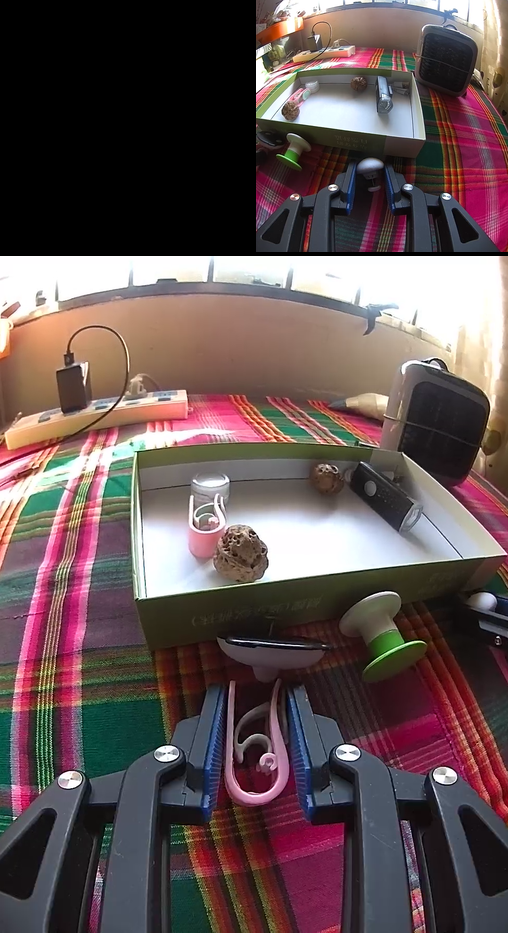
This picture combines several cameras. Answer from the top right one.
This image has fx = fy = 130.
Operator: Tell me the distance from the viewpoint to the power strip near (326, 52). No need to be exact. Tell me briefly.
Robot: Roughly 36 cm.
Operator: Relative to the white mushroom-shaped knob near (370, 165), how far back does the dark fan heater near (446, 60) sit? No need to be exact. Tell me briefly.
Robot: 8 cm, approximately.
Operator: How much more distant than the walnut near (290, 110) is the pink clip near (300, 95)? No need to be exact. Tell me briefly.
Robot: Around 3 cm, I think.
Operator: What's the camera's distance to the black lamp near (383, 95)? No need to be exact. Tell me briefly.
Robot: Somewhere near 17 cm.
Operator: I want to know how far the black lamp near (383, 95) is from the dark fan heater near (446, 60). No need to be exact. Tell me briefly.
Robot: Best guess: 14 cm.
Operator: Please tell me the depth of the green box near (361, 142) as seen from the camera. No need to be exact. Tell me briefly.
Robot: Maybe 13 cm.
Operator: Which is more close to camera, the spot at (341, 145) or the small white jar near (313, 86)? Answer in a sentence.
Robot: The spot at (341, 145) is in front.
